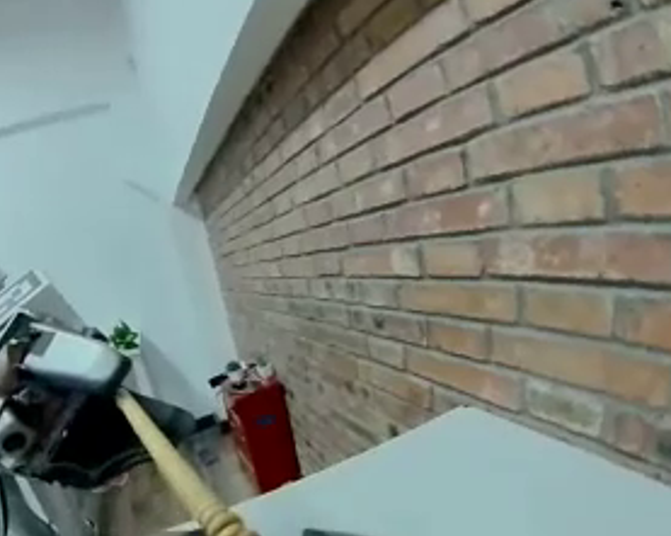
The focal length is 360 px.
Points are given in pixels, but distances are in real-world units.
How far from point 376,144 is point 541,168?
0.936 ft

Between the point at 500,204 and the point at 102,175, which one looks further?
the point at 102,175

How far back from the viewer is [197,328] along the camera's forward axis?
1.948 meters

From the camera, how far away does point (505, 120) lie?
0.406 metres

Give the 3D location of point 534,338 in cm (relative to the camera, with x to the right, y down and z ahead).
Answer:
(23.6, 7.4, 41.6)

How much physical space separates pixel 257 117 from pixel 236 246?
62.5cm

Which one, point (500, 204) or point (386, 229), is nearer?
point (500, 204)

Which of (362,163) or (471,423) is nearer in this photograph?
(471,423)

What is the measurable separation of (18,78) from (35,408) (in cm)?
246.9

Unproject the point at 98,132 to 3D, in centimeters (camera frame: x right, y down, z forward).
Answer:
(-128.5, -83.3, 180.7)

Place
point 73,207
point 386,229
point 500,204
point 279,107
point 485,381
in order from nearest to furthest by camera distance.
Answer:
point 500,204 < point 485,381 < point 386,229 < point 279,107 < point 73,207

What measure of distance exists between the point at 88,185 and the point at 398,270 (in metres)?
1.899

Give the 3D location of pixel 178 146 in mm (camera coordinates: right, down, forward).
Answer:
(-575, -482, 1319)

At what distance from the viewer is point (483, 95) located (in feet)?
1.383

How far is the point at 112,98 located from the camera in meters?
1.853

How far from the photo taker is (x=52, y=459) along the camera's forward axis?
7.44 inches

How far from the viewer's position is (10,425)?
0.159 m

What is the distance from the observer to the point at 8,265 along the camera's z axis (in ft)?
4.994

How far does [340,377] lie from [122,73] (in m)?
2.143

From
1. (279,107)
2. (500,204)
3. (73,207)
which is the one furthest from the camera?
(73,207)

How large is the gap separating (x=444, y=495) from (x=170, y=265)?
189.9 cm

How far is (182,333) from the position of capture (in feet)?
6.293

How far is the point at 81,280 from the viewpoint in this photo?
5.581 feet
